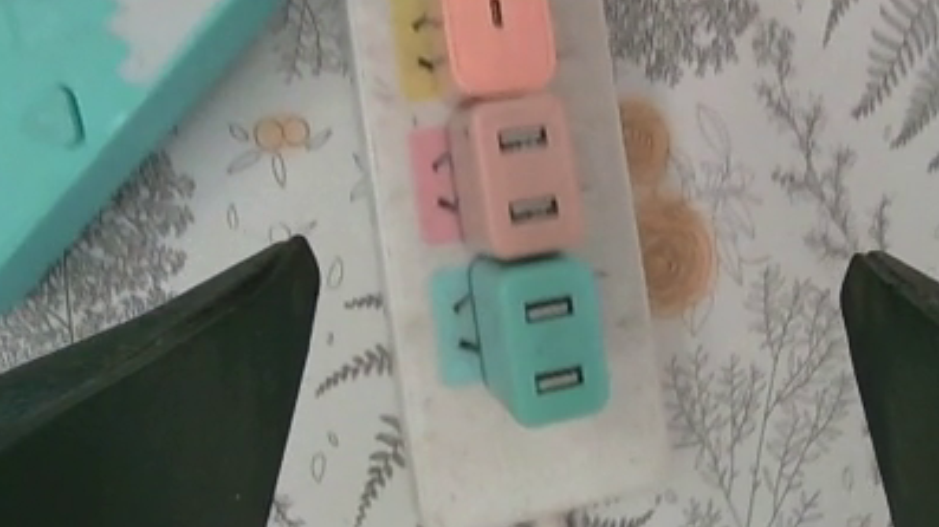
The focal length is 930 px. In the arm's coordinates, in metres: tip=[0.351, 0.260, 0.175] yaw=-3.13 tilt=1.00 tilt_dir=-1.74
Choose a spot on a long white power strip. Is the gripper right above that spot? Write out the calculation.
Long white power strip: pixel (493, 466)
Where the gripper would land: (476, 261)
Gap right in the picture ~ 0.011 m
Gap up in the picture ~ -0.060 m
Picture right, in the arm's axes = (cos(yaw), sin(yaw)) = (cos(-3.13), sin(-3.13)) = (-1.000, -0.012)
Picture up, in the arm's axes = (-sin(yaw), cos(yaw)) = (0.012, -1.000)
Move = gap right * picture right + gap up * picture up = 0.011 * (-1.000, -0.012) + (-0.060) * (0.012, -1.000) = (-0.012, 0.060) m
Goal = tip + move = (0.351, 0.260) + (-0.012, 0.060) = (0.339, 0.320) m
Distance to move = sqrt((-0.012)**2 + 0.060**2) = 0.061 m
Lined up (within 0.02 m)? 0.061 >= 0.02, so no
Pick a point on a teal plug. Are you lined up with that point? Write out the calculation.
Teal plug: pixel (540, 320)
Where the gripper would land: (476, 261)
Gap right in the picture ~ 0.014 m
Gap up in the picture ~ -0.014 m
Picture right, in the arm's axes = (cos(yaw), sin(yaw)) = (cos(-3.13), sin(-3.13)) = (-1.000, -0.012)
Picture up, in the arm's axes = (-sin(yaw), cos(yaw)) = (0.012, -1.000)
Move = gap right * picture right + gap up * picture up = 0.014 * (-1.000, -0.012) + (-0.014) * (0.012, -1.000) = (-0.014, 0.014) m
Goal = tip + move = (0.351, 0.260) + (-0.014, 0.014) = (0.337, 0.274) m
Distance to move = sqrt((-0.014)**2 + 0.014**2) = 0.01980 m
Lined up (within 0.02 m)? 0.01980 < 0.02, so yes
